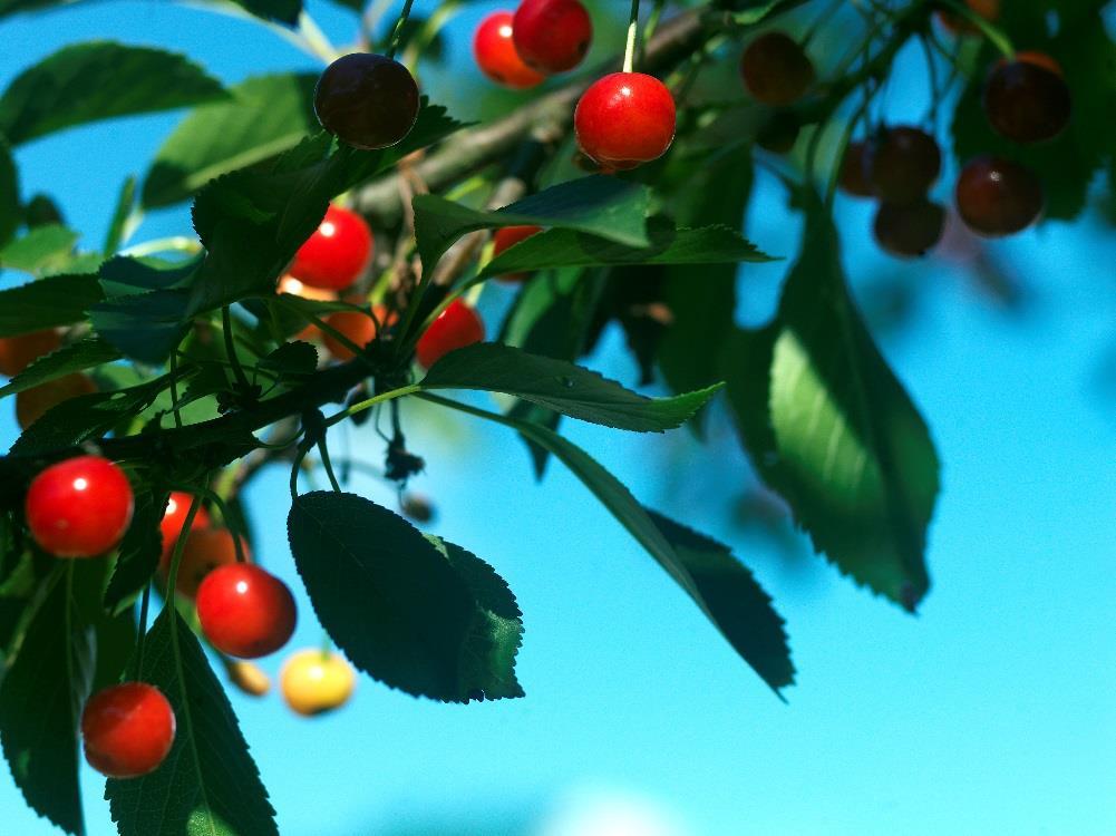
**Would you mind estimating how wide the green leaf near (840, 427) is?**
36 mm

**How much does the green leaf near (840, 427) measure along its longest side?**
88 mm

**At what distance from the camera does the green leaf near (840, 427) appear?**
457 mm

